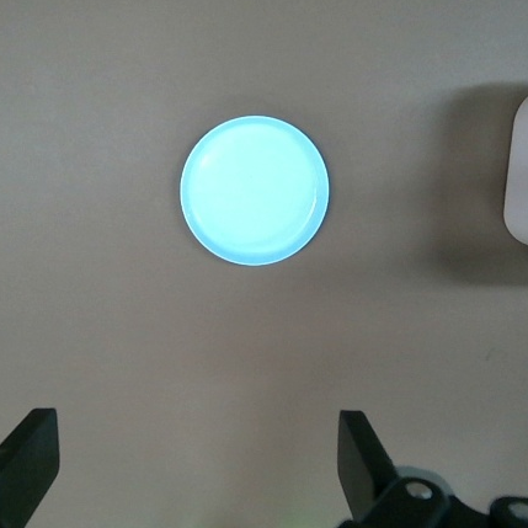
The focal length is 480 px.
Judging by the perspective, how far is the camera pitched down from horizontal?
78°

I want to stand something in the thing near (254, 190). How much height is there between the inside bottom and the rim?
1.0cm

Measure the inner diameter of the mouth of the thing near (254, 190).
17.0cm

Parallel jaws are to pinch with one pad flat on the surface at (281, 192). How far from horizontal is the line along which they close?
88°

